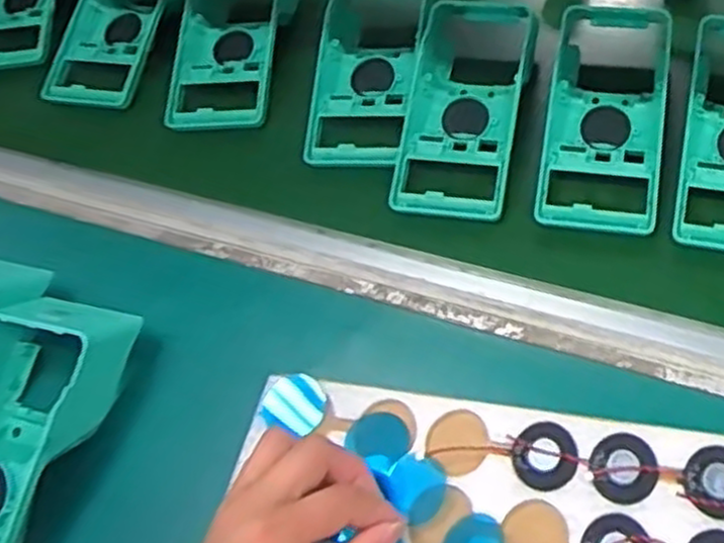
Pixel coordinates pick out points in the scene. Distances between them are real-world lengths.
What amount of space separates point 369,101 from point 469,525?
1.038 ft

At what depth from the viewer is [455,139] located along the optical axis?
0.53 metres

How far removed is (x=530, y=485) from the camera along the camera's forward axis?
1.321 feet

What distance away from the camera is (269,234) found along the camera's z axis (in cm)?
55.9

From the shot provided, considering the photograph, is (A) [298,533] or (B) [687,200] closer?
(A) [298,533]

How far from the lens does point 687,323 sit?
43.4 cm

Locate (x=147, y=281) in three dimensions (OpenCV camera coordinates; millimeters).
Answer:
(-138, 1, 547)

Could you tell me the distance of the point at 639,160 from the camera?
48.0 centimetres

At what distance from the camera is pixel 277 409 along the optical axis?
0.46 meters

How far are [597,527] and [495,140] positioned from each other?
261mm

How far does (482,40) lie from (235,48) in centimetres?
21.3

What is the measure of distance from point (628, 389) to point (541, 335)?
0.06 meters

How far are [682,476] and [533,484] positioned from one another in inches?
3.00

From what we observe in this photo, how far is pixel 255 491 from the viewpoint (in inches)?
15.17

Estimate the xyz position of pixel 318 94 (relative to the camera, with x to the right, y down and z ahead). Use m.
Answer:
(-0.031, -0.139, 0.580)

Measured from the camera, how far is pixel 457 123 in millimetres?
546

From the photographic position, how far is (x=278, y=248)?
54.4 centimetres

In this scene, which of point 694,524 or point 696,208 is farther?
point 696,208

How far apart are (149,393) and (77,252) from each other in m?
0.14

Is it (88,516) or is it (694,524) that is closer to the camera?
(694,524)

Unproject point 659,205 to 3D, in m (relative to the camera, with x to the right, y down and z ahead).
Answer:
(0.195, -0.042, 0.461)
